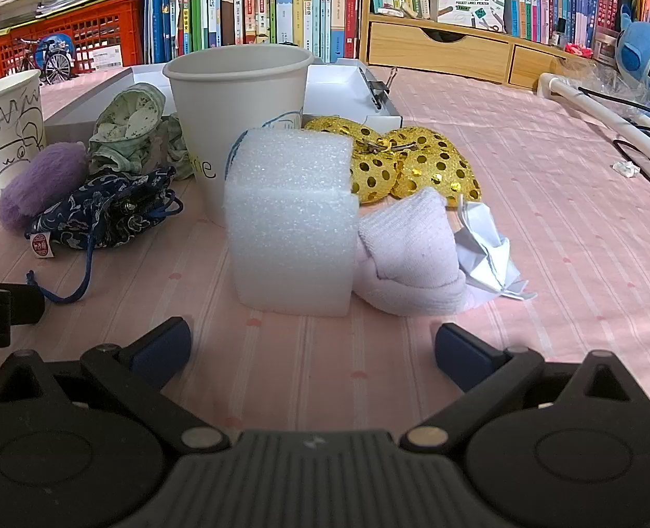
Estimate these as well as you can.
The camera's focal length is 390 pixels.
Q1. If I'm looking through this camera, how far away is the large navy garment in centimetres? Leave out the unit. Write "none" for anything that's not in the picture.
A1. none

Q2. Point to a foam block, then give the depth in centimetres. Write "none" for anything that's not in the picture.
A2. (292, 224), 13cm

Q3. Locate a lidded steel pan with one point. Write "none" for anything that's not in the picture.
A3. none

